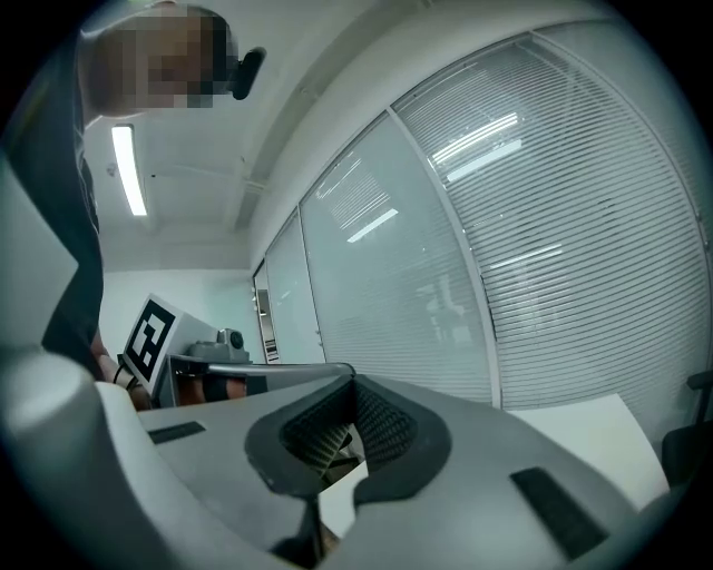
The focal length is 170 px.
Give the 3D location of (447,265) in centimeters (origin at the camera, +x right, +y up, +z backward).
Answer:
(36.2, 7.7, -62.0)

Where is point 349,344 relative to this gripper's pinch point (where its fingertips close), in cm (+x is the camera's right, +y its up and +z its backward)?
(-3.7, -32.0, -91.0)

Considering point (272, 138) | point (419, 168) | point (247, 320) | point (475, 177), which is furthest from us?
point (247, 320)

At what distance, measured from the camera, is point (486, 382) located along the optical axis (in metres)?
0.500

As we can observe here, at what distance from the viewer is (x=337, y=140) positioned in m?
1.061

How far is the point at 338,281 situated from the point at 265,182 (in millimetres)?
2260

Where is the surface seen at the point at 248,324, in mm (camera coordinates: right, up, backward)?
(-1745, -645, -2432)

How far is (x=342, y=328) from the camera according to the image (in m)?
1.053

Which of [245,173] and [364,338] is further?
[245,173]

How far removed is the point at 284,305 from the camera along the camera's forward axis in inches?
66.03

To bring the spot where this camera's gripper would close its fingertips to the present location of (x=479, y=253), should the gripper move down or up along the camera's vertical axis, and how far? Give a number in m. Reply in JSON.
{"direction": "up", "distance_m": 0.170}

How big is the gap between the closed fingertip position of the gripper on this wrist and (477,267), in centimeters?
63.4

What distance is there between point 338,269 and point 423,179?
70.1 centimetres

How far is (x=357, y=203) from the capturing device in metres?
0.944

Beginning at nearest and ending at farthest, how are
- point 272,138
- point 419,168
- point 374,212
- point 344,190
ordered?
point 419,168 → point 374,212 → point 344,190 → point 272,138

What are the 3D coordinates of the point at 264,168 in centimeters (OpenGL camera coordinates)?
(-130.5, 165.8, -194.0)

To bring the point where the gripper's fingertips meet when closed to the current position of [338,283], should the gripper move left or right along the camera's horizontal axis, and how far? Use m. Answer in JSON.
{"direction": "left", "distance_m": 0.110}

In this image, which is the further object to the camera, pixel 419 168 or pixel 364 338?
pixel 364 338

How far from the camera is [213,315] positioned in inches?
82.48

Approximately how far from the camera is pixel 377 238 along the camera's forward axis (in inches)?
33.68

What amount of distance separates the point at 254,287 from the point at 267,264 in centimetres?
94.9

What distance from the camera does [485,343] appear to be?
51.7cm

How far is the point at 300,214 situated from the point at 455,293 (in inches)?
54.04

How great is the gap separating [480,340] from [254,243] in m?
3.053

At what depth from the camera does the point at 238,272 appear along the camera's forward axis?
8.478ft

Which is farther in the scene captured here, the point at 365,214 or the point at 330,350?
the point at 330,350

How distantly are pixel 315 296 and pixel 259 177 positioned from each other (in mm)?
2166
